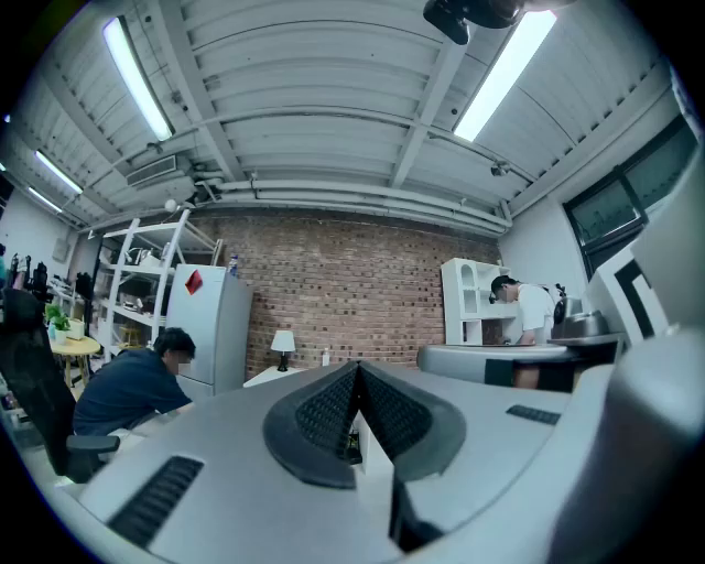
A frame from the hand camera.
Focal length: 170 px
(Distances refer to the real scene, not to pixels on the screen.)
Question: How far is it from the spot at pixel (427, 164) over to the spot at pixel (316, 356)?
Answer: 238 cm.

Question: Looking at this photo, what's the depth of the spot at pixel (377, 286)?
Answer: 177 cm.

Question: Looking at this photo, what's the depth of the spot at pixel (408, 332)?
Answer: 168 cm.

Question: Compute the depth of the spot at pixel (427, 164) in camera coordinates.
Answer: 159 cm.

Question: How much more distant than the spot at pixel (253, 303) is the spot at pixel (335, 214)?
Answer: 39 cm.

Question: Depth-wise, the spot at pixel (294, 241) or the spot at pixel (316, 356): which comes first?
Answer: The spot at pixel (316, 356).

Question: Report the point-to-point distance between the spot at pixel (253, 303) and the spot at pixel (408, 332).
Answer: 164 cm.

